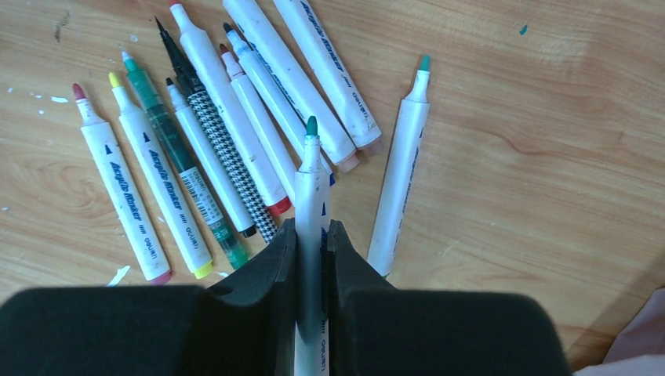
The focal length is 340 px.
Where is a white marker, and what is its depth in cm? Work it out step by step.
Location: (259, 33)
Opposite edges: (281, 89), (304, 73)
Apparent size = √((304 − 281)² + (89 − 73)²) = 28 px
Physical size ≈ 1.3 cm
Depth = focal length × physical size ÷ apparent size = 340 × 1.3 ÷ 28 = 15.8 cm
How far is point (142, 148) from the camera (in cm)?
16.5
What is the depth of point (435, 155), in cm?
16.2
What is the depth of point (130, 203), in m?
0.176
